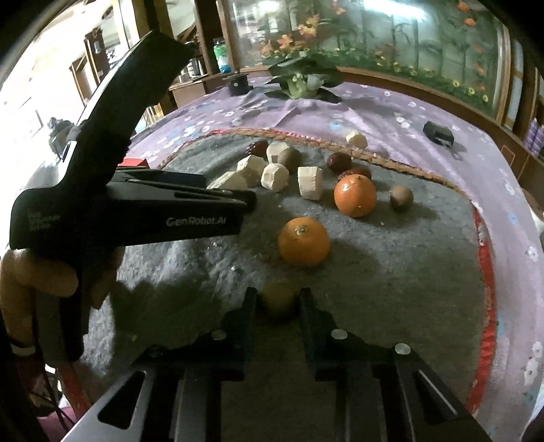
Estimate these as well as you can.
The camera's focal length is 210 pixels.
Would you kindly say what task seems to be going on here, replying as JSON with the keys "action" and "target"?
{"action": "grasping with a gripper", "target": "small round brownish object"}
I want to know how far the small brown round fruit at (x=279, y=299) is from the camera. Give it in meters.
approximately 0.114 m
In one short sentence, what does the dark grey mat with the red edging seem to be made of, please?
It seems to be made of fabric.
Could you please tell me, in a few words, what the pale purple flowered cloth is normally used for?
Covering a table
